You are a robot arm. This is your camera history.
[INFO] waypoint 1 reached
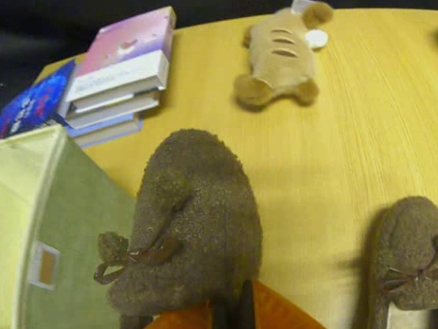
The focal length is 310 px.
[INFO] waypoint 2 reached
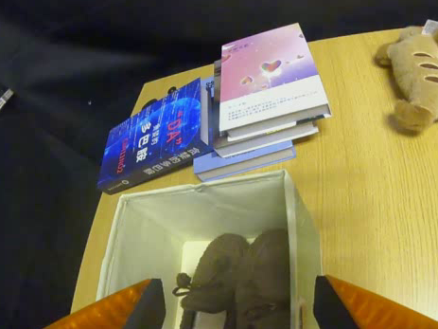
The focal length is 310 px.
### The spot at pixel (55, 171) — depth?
0.940m

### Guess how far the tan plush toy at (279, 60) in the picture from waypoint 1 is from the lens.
0.409m

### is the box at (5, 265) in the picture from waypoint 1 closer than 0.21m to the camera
nope

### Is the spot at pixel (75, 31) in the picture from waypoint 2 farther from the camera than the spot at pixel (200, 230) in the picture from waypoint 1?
yep

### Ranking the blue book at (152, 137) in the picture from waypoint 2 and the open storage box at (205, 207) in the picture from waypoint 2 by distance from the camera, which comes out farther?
the blue book

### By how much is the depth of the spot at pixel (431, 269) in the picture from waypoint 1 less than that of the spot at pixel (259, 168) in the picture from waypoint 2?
0.303m

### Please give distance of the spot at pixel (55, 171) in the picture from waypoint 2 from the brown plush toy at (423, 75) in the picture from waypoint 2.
1.036m

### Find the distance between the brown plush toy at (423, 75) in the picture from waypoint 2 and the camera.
0.374m

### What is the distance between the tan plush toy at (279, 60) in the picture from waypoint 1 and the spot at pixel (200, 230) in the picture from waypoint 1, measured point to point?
0.348m

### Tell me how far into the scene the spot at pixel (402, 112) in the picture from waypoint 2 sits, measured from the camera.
0.383m

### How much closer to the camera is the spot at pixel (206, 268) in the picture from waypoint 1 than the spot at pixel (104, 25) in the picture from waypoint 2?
0.568m

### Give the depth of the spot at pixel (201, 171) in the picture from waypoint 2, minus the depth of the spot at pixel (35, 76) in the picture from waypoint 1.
-0.362m

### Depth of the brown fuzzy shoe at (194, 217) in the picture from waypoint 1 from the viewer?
0.144m

